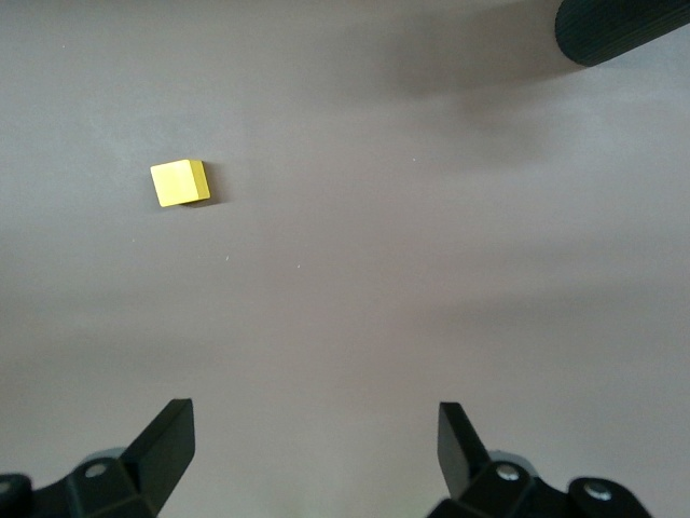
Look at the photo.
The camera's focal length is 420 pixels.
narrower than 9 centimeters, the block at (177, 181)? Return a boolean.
true
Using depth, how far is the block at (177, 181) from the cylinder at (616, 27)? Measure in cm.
49.3
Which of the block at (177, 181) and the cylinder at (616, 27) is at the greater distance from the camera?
block
